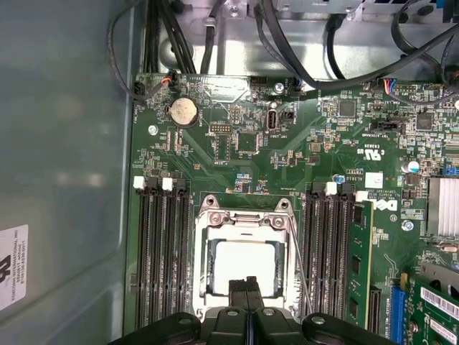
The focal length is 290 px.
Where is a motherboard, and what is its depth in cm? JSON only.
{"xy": [249, 165], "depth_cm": 21.5}
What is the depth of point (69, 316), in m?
0.150
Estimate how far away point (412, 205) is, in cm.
21.1
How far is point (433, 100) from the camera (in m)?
0.212
